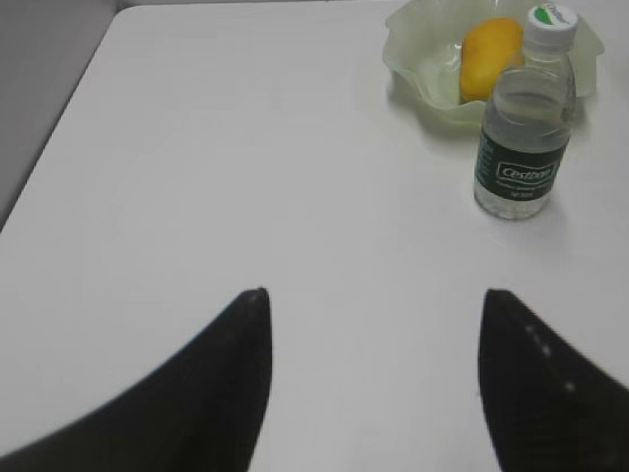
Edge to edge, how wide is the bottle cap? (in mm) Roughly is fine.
29 millimeters
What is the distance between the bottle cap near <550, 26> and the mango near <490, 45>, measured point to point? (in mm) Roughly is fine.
196 millimeters
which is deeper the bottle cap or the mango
the mango
